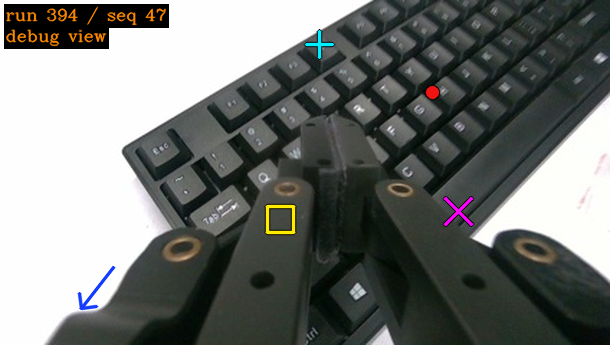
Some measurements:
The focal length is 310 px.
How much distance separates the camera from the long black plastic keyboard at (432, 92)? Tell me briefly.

15.6 cm, roughly.

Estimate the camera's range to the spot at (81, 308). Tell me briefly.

12.8 cm from the camera.

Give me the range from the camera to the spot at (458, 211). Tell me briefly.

Roughly 13.3 cm.

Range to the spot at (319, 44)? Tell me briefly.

About 16.4 cm from the camera.

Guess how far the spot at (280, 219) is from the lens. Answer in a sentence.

I'd estimate 6.9 cm.

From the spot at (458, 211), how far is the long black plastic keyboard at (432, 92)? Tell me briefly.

~6.2 cm

